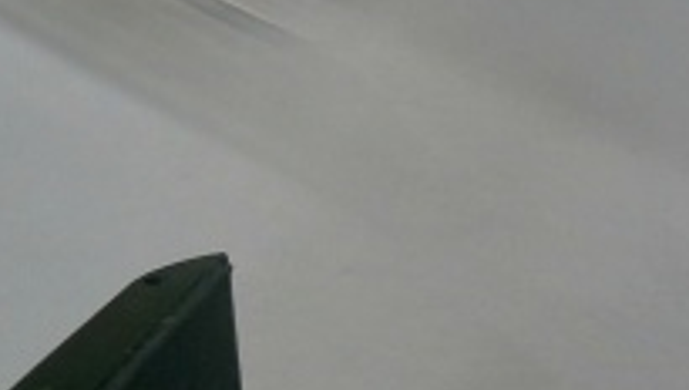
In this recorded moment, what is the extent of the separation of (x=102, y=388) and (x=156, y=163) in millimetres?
121

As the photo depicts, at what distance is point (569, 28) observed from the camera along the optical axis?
0.661 feet

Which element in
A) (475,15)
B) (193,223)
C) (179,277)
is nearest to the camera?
(179,277)

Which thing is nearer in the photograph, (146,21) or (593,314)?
(593,314)

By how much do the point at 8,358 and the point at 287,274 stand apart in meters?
0.059

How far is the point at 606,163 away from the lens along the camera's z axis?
0.577 ft

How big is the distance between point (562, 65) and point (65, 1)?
13.7 centimetres

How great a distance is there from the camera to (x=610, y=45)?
197 mm

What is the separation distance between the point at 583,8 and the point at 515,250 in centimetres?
8.3

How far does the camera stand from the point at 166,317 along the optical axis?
0.271 ft

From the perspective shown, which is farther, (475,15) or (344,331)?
(475,15)

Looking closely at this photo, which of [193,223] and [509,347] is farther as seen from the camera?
[193,223]

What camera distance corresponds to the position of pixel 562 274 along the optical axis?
160 millimetres

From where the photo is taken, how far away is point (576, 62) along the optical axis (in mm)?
195

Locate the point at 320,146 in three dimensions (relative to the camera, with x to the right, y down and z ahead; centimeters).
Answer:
(-0.5, -1.2, 18.5)

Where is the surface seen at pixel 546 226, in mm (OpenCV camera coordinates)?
(47, 7, 167)

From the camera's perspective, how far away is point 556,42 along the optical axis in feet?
0.653

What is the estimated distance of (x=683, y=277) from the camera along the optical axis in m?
0.157

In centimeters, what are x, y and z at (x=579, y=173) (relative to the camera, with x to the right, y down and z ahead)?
(5.8, -0.6, 17.5)

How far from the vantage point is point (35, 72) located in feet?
0.672

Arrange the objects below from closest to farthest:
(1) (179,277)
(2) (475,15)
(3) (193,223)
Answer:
(1) (179,277)
(3) (193,223)
(2) (475,15)

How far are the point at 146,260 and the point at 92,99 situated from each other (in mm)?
51

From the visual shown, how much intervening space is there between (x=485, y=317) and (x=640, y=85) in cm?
8.1
